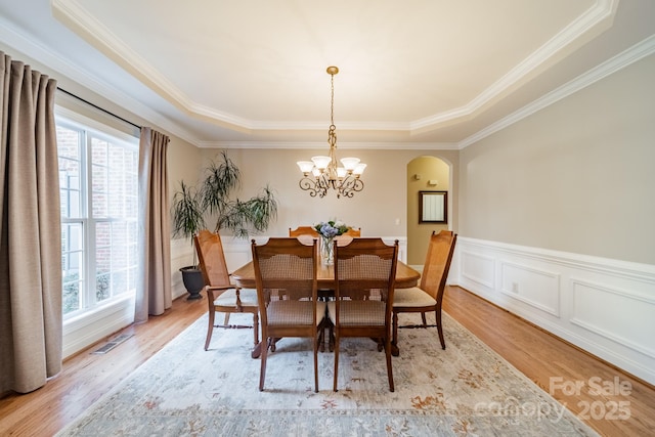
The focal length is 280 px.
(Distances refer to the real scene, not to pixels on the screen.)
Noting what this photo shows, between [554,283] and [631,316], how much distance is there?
0.72 meters

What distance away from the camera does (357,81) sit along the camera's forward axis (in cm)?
296

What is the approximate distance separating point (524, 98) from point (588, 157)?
91 centimetres

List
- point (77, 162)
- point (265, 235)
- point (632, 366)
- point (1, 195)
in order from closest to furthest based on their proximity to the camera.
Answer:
point (1, 195), point (632, 366), point (77, 162), point (265, 235)

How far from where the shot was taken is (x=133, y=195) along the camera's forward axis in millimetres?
3365

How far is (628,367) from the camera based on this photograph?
2.20 m

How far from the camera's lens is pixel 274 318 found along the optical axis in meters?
2.02

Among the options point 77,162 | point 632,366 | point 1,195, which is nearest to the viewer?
point 1,195

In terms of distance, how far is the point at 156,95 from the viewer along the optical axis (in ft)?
9.70

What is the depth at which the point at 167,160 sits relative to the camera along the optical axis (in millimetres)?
3838

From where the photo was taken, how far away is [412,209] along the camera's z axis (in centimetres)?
629

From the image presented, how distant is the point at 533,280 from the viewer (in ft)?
10.4

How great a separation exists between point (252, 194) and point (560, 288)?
171 inches

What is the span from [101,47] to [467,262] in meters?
5.16

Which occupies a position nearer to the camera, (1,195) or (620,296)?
(1,195)

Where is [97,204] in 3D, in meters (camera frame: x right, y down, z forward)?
(-2.34, -0.15, 2.85)

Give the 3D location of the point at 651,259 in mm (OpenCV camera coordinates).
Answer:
(2384, 301, 2066)

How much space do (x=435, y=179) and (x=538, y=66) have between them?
3.89m

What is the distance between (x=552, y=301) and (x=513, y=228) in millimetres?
960

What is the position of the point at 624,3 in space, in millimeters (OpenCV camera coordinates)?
(1822, -1317, 1721)

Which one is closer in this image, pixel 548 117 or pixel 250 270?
pixel 250 270

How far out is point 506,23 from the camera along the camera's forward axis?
2.04 m
